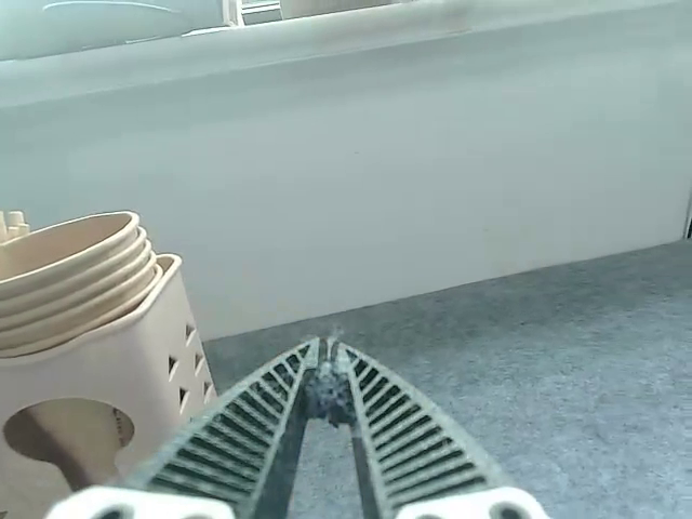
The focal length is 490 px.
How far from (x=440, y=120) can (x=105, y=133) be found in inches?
11.29

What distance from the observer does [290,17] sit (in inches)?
16.88

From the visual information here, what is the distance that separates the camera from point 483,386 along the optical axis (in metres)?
0.35

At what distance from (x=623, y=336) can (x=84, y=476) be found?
0.37m

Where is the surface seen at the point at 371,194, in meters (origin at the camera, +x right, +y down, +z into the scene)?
(0.011, -0.062, 0.459)

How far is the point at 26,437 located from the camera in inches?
7.48

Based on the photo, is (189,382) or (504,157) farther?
(504,157)

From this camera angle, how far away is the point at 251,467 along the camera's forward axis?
0.285 ft

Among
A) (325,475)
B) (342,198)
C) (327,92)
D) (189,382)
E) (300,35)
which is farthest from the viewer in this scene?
(342,198)

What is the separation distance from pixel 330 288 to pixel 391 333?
8.4 cm

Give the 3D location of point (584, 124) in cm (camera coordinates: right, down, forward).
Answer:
(21.4, -12.9, 46.5)

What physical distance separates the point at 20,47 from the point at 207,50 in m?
0.14

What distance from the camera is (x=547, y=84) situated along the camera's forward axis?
0.44 meters

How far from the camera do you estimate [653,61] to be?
450mm

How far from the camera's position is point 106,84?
14.83 inches

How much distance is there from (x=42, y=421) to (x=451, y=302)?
0.36 meters

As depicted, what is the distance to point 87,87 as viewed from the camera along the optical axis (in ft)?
1.23

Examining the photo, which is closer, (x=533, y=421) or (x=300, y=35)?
(x=533, y=421)

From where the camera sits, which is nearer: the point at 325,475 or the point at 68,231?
the point at 68,231

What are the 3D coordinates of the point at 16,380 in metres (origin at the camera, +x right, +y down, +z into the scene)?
(-0.122, 0.043, 0.173)

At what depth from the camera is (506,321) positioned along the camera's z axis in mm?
431

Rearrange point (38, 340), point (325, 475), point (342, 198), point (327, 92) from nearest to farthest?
point (38, 340) → point (325, 475) → point (327, 92) → point (342, 198)
